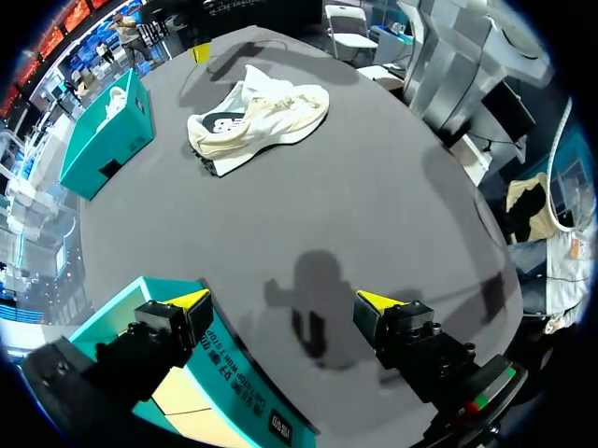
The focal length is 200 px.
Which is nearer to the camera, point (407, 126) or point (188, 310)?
point (188, 310)

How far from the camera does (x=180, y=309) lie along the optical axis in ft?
0.22

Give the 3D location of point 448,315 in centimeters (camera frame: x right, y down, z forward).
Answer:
(29.2, 17.2, 25.5)

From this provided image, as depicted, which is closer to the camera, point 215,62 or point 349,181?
point 349,181

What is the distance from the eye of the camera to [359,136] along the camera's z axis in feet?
1.20

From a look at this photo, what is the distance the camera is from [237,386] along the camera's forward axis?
175mm

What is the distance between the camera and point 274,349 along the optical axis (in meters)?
0.26

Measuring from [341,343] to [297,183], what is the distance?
27.5 centimetres

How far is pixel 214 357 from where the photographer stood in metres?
0.19

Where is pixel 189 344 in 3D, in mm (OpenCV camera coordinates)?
(-46, 54, 67)

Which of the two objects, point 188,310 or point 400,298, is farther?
point 400,298

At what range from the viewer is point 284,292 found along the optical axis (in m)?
0.29

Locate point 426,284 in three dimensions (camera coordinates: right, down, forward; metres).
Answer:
(0.234, 0.106, 0.277)

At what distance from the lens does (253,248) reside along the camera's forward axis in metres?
0.31

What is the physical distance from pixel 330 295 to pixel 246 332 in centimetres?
14.4

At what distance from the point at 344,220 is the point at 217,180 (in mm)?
239

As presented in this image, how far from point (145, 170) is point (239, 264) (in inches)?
13.31

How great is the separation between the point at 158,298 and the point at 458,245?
0.49m

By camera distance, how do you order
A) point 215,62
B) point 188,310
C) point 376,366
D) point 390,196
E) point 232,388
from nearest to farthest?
point 188,310, point 232,388, point 376,366, point 390,196, point 215,62

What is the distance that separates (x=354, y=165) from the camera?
0.34 meters

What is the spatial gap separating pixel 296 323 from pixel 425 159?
417 millimetres

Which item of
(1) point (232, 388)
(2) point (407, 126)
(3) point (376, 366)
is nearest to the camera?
(1) point (232, 388)

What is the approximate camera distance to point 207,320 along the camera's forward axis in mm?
92
